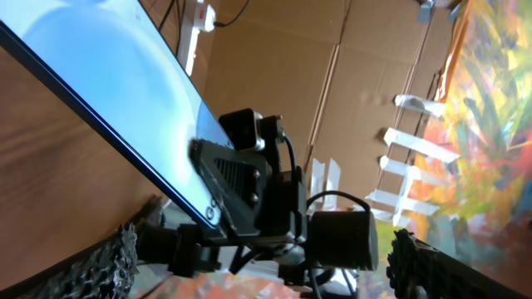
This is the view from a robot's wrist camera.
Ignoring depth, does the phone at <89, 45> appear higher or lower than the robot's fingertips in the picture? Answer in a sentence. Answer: The phone at <89, 45> is higher in the picture.
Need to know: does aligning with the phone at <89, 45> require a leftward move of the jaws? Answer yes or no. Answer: yes
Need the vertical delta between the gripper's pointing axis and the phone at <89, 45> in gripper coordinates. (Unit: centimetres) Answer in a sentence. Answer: In the eye-in-hand camera, the up/down gap between the gripper's aim and the phone at <89, 45> is 6.2 centimeters up.
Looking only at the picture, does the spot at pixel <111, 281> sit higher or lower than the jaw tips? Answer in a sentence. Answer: The spot at pixel <111, 281> is lower in the picture.
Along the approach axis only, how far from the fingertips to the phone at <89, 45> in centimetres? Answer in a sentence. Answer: In the pointing direction, the distance still to close between the jaws and the phone at <89, 45> is 5.0 centimeters.
